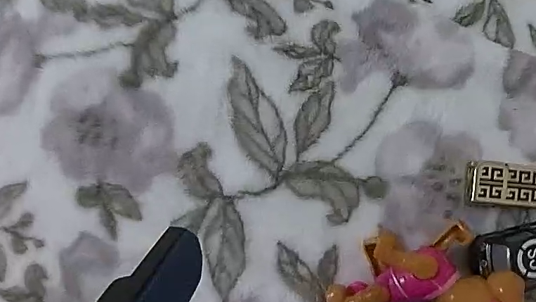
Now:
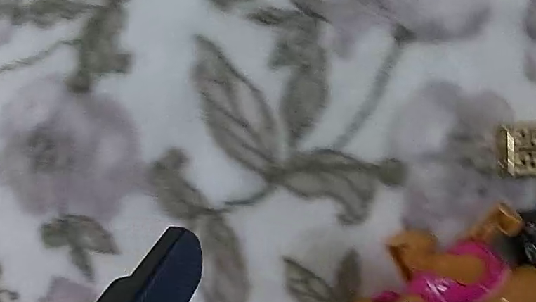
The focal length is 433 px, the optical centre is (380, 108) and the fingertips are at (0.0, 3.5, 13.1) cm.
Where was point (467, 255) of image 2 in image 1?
[425, 256]
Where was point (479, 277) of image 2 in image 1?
[433, 274]
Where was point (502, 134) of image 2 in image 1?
[470, 168]
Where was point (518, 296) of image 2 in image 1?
[464, 295]
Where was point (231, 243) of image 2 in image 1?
[237, 224]
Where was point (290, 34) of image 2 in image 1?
[308, 67]
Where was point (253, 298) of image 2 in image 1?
[248, 271]
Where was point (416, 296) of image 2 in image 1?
[381, 286]
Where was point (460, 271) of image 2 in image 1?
[418, 268]
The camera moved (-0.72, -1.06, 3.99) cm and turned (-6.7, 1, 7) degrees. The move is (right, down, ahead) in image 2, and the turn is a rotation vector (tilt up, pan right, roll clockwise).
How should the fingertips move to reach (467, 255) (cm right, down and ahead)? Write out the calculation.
In image 1: (425, 256)
Lens distortion: small
Corrected for the turn = (425, 256) rotated by (6.7, -1, -7) degrees = (430, 195)
Disparity in y = 195 - 255 = -60 px
Pixels from centre = 195 - 108 = 87 px
Depth = (focal length * move down - pixels from centre * move ahead) / disparity = (433 * (-1.06) - 87 * 3.99) / (-60) = (-458.98 - 347.13) / (-60) = -806.11 / (-60) = 13.4 cm
Right of the camera: about 2.9 cm
Down from the camera: about 4.8 cm
Offset = (right, down, depth) - fingertips = (2.9, 4.8, 13.4) - (0.0, 3.5, 13.1) = (2.9, 1.3, 0.3) cm
Between the fingers? maybe
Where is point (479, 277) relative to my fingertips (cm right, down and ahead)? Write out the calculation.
In image 1: (433, 274)
Lens distortion: noticeable, but triangulation still works here
Corrected for the turn = (433, 274) rotated by (6.7, -1, -7) degrees = (440, 211)
Disparity in y = 211 - 277 = -66 px
Pixels from centre = 211 - 108 = 103 px
Depth = (focal length * move down - pixels from centre * move ahead) / disparity = (433 * (-1.06) - 103 * 3.99) / (-66) = (-458.98 - 410.97) / (-66) = -869.95 / (-66) = 13.2 cm
Right of the camera: about 3.3 cm
Down from the camera: about 5.5 cm
Offset = (right, down, depth) - fingertips = (3.3, 5.5, 13.2) - (0.0, 3.5, 13.1) = (3.3, 2.0, 0.1) cm
Between the fingers? no
